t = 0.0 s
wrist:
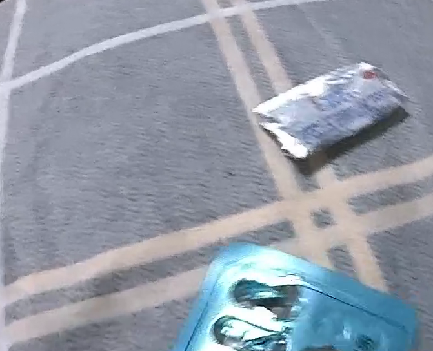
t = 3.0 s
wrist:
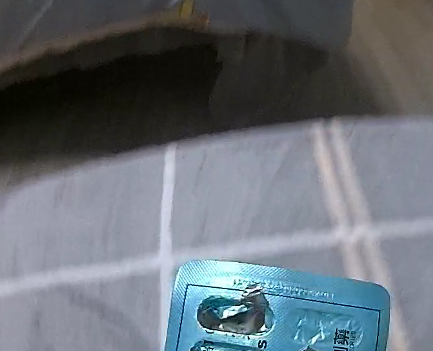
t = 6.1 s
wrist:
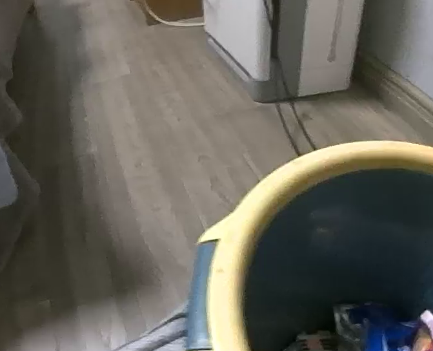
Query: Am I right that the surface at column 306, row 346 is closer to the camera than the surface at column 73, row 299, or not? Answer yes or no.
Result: Yes
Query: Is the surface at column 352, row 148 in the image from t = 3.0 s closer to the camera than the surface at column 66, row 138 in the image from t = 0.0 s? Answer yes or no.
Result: No
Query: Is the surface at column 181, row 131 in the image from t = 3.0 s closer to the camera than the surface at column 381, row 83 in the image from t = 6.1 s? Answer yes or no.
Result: Yes
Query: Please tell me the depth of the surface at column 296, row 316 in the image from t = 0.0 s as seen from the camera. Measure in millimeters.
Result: 105 mm
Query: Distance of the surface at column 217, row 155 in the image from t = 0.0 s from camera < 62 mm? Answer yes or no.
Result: No
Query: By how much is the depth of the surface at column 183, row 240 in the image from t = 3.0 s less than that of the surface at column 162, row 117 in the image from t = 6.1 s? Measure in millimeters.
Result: 552 mm
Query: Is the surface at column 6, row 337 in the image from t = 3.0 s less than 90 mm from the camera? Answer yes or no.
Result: No
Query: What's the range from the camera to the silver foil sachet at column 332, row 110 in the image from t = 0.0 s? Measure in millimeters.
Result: 147 mm
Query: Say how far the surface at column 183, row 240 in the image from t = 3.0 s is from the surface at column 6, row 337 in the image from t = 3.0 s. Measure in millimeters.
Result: 137 mm
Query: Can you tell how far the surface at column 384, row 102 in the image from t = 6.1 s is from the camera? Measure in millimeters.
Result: 832 mm
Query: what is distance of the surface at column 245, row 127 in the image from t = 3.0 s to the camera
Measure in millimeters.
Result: 693 mm
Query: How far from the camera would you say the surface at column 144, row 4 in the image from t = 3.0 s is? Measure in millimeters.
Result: 558 mm
